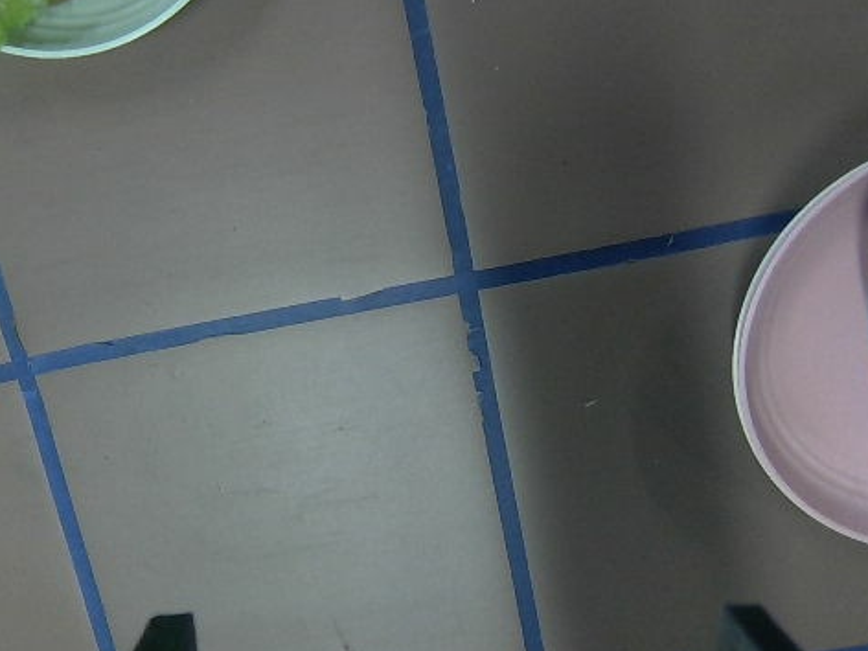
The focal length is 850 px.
Operator: From the jaws, how far left or right is the pink plate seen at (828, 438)?
[a] right by 0.205 meters
[b] left by 0.205 meters
Robot: a
Operator: Tool tip moves 0.1 meters along its heading. Still short of the pink plate afterwards?
[a] No
[b] Yes
Robot: b
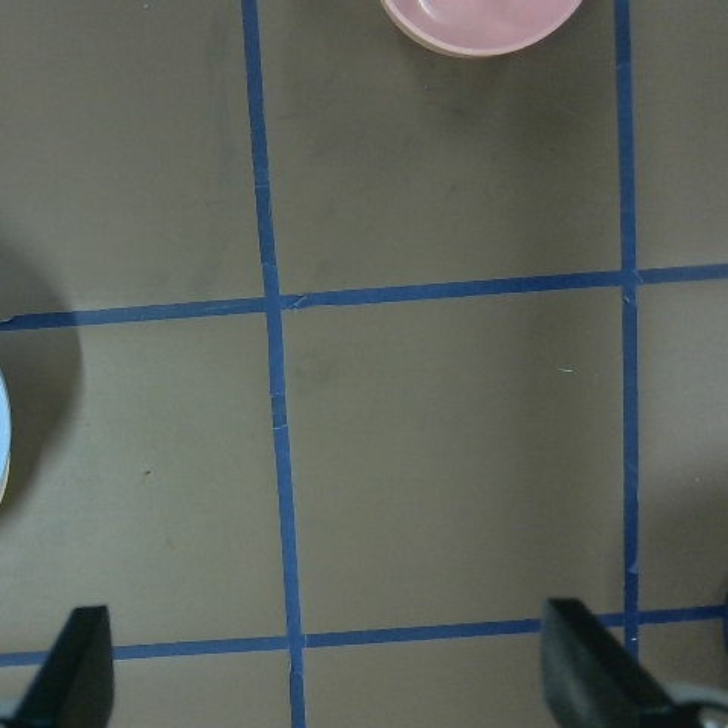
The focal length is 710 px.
Operator: From the jaws, how far left or right is the pink plate seen at (467, 29)?
[a] left by 0.112 meters
[b] right by 0.112 meters
Robot: b
Operator: Tool tip moves 0.2 meters along its heading. Still short of the pink plate seen at (467, 29) afterwards?
[a] No
[b] Yes
Robot: b
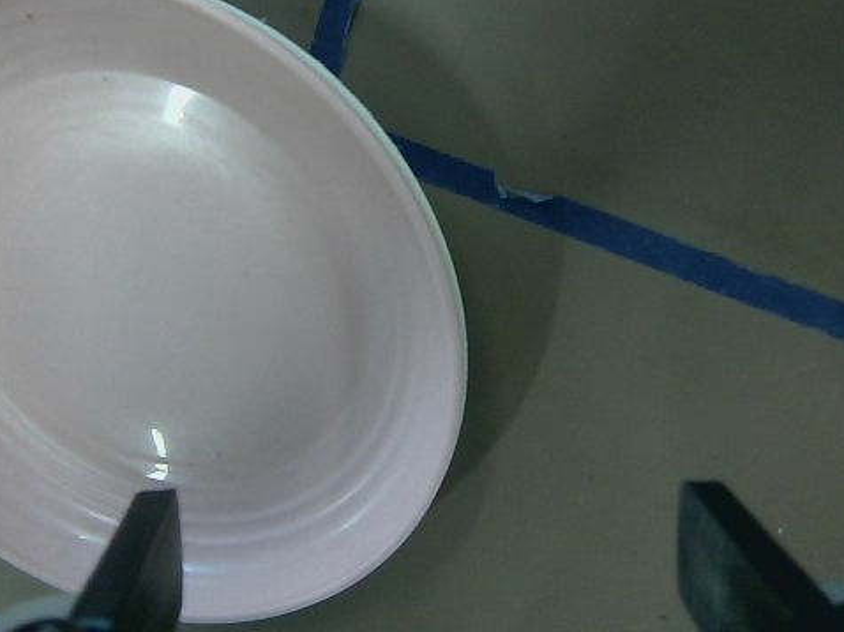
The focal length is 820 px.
Operator: From the jaws, how far left or right is the cream plate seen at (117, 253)?
[a] left by 0.088 meters
[b] right by 0.088 meters
Robot: a
Operator: Tool tip moves 0.22 meters along its heading. Still short of the cream plate afterwards?
[a] Yes
[b] No
Robot: b
